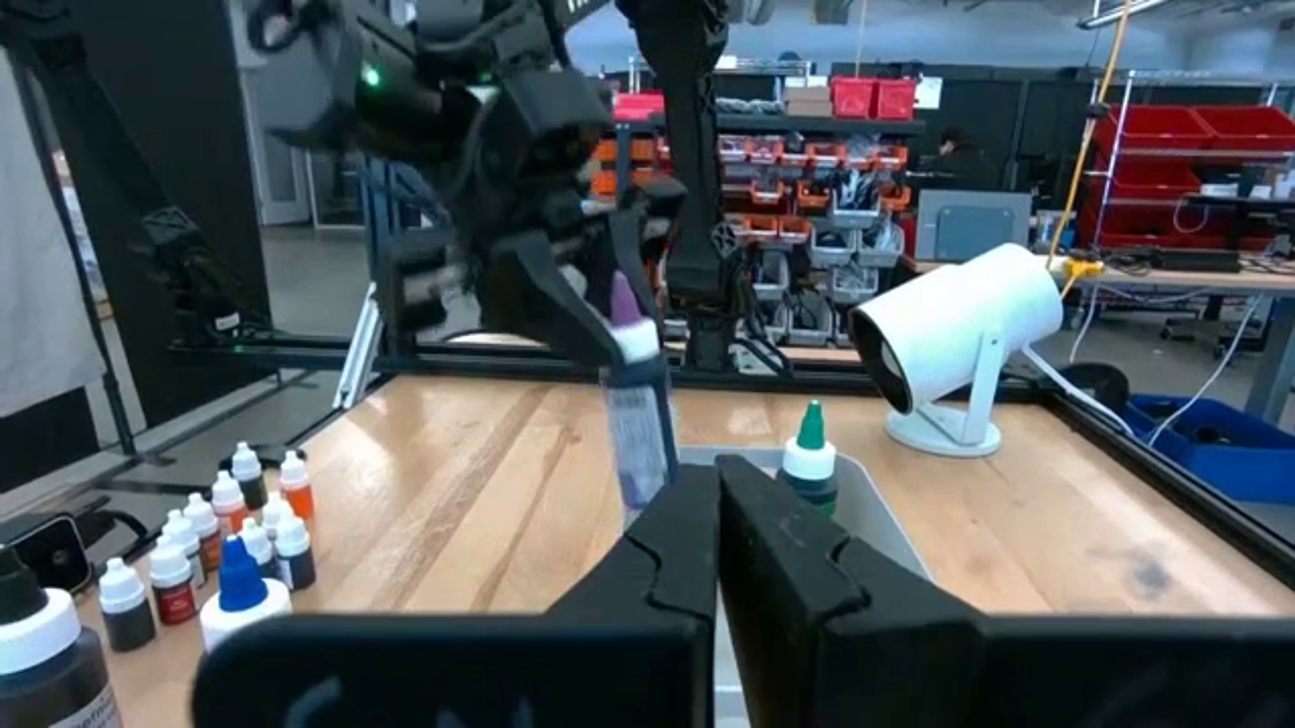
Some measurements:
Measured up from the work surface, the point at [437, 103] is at 27.6 cm.
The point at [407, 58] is 29.7 cm above the work surface.
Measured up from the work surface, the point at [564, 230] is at 21.5 cm.
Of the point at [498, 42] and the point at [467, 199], the point at [498, 42] is higher.
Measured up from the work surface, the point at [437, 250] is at 21.1 cm.
